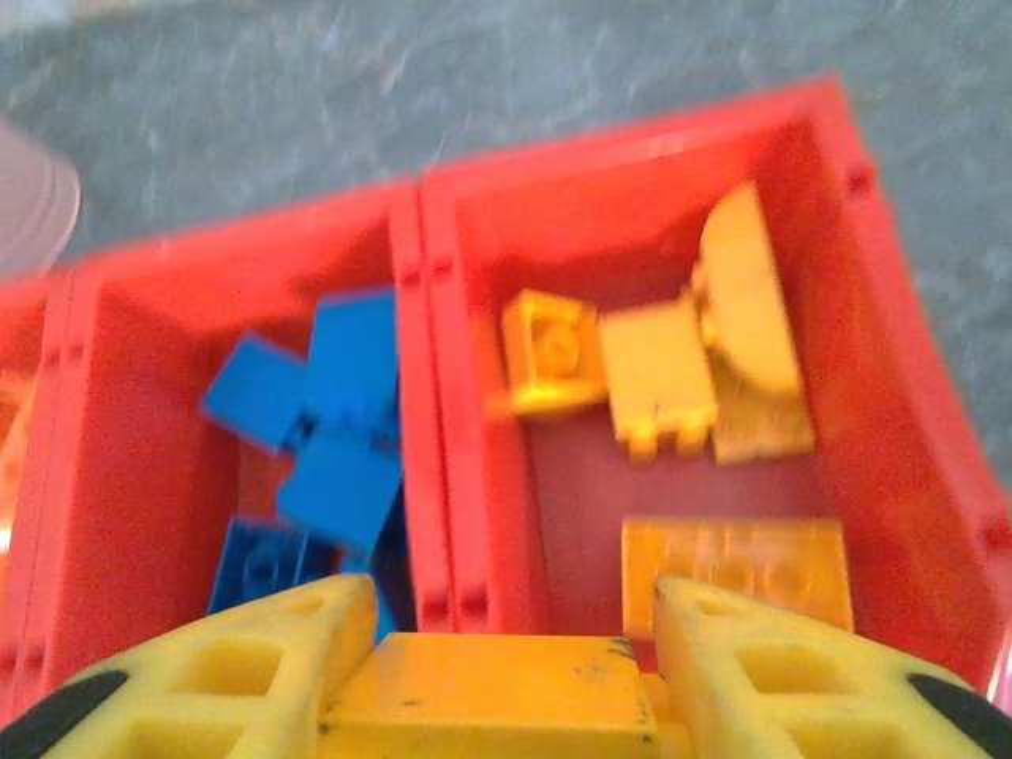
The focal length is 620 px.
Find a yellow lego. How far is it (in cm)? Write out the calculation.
Location: (661, 394)
Opposite edges: (640, 307), (670, 438)
Size in pixels = √((670 − 640)² + (438 − 307)²) = 134 px
True size ≈ 4.4 cm
Depth = focal length × true size ÷ size in pixels = 620 × 4.4 ÷ 134 = 20.4 cm
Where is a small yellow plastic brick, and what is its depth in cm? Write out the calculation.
Location: (448, 696)
Opposite edges: (339, 696), (645, 696)
Size in pixels = 645 − 339 = 306 px
True size ≈ 3.6 cm
Depth = focal length × true size ÷ size in pixels = 620 × 3.6 ÷ 306 = 7.3 cm
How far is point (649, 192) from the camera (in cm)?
19.0
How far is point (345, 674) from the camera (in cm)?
7.9
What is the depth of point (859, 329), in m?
0.160
